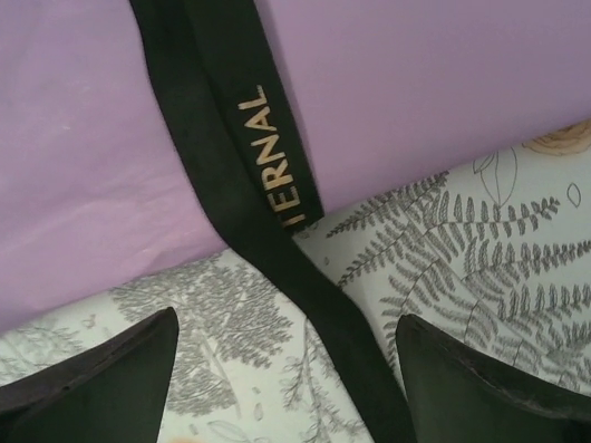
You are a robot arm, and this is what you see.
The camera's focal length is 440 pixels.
To reach the lilac paper at column 64, row 200, which way would the long black fabric ribbon at column 233, row 203 need to slide across the image, right or left?
Answer: left
Picture the gripper moving 5.8 centimeters forward the way it points: would its fingertips end up short of the long black fabric ribbon at column 233, row 203? (Y/N)
Answer: N
